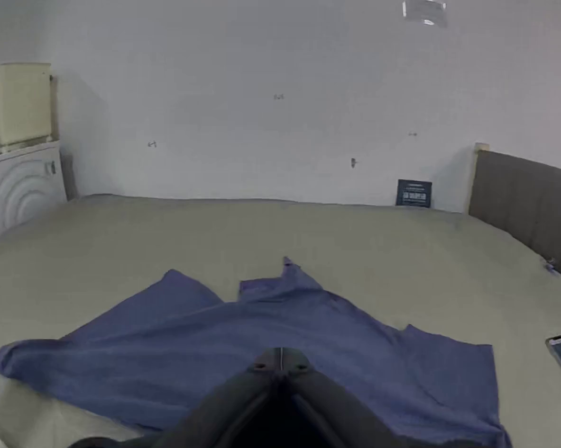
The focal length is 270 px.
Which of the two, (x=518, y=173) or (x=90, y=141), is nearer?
(x=518, y=173)

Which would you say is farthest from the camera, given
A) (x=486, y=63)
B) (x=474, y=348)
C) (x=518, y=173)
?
(x=486, y=63)

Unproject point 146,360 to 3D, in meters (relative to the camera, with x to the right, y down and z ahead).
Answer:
(-0.198, 0.197, 0.330)

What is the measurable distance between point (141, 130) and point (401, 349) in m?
1.411

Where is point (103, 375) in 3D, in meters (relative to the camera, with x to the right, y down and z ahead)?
(-0.253, 0.212, 0.288)

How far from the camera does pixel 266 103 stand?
1.119 m

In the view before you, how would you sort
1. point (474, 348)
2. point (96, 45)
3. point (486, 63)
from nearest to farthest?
point (474, 348) < point (486, 63) < point (96, 45)

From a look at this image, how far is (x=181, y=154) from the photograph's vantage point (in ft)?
4.043

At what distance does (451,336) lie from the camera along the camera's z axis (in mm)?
379

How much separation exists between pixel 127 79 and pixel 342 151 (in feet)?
3.774

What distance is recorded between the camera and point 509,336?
13.75 inches

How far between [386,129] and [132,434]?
128.1cm

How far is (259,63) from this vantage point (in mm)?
1062

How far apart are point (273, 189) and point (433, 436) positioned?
1119 millimetres

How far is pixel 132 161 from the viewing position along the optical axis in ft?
4.170

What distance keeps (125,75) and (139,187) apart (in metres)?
0.613

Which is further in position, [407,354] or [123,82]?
[123,82]

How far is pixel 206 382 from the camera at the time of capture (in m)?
0.305

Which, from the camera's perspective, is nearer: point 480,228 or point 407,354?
point 407,354

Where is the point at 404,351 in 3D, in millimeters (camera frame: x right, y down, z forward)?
(195, 200, 364)

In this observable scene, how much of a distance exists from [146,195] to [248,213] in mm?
675

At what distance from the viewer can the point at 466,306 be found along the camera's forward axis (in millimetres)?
447

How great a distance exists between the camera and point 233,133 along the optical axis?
1.177 metres
